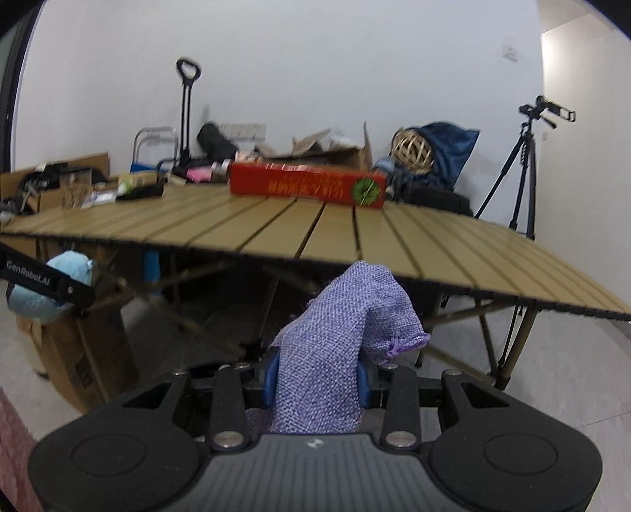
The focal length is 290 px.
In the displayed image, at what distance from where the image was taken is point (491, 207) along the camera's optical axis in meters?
1.23

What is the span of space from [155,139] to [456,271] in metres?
1.58

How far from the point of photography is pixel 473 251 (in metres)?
0.38

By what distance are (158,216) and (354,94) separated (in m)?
1.11

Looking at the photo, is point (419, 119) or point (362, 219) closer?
point (362, 219)

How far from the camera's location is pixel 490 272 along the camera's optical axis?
29.7cm

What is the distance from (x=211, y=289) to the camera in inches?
48.78

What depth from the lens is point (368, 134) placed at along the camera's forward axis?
46.43 inches

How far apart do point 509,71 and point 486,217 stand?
820 mm

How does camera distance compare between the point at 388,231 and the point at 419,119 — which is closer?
the point at 388,231

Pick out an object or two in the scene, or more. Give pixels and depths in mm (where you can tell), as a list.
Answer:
- blue plush toy (41, 306)
- purple woven drawstring pouch (335, 347): 115 mm
- tripod (531, 174): 862 mm

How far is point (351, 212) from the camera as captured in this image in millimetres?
515

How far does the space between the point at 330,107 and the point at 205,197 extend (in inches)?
35.42

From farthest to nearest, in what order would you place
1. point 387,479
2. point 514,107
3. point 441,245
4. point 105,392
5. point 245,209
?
1. point 514,107
2. point 105,392
3. point 245,209
4. point 441,245
5. point 387,479

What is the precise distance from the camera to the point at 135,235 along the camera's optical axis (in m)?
0.30

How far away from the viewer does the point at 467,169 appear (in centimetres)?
118.9

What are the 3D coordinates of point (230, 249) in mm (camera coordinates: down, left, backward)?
(-33, 84, -274)

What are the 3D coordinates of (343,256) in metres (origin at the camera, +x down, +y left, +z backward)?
(-0.027, -0.026, -0.282)
